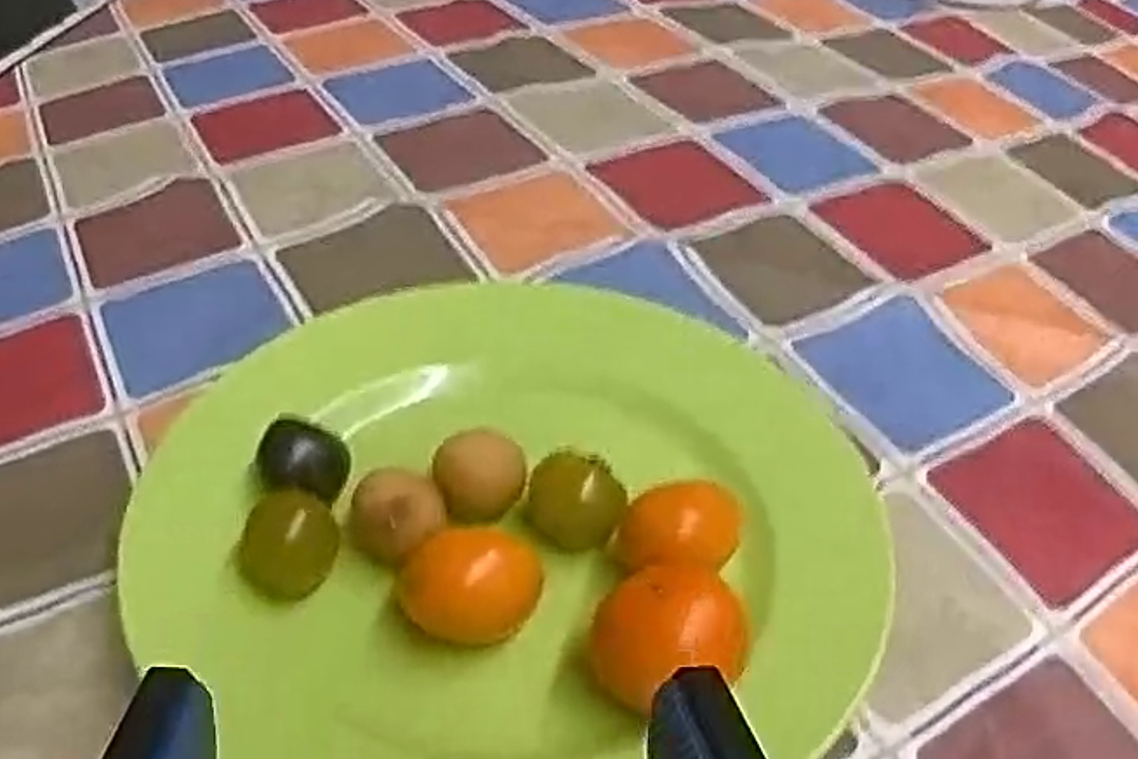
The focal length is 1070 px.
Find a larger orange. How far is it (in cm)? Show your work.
Location: (690, 520)
Edges: (621, 524), (741, 524)
Size in the image = 741 - 621 = 120 px
Physical size ≈ 3.3 cm
Distance = focal length × physical size / size in the image = 1070 × 3.3 / 120 = 29.4 cm
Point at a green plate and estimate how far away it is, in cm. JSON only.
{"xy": [372, 739], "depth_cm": 25.5}
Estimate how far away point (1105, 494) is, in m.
0.319
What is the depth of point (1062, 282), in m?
0.414
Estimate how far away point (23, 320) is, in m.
0.416
